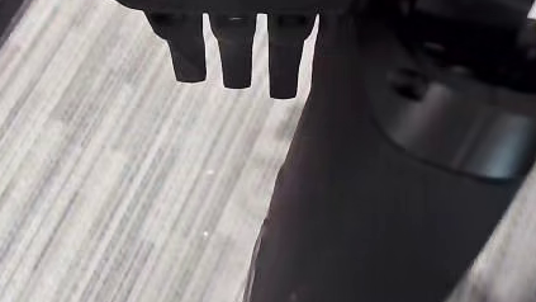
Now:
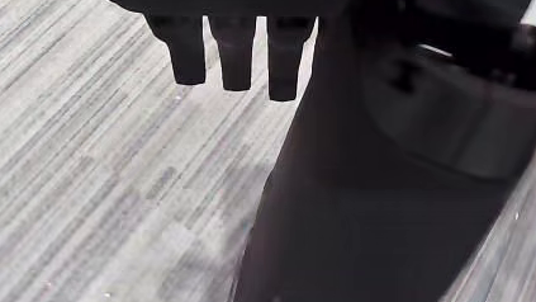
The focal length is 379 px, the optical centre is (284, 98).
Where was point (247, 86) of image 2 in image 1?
on the gripper
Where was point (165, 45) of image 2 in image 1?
moved
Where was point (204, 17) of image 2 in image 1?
on the gripper
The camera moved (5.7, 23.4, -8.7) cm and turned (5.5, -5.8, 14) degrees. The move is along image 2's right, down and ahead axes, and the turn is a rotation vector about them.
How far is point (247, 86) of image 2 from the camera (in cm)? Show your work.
Same point in image 1: it moves with the camera, so can't triangulate
Estimated depth ≈ 6.5 cm
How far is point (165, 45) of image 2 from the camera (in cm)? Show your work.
Same point in image 1: it moved, so can't triangulate
Estimated depth ≈ 5.3 cm
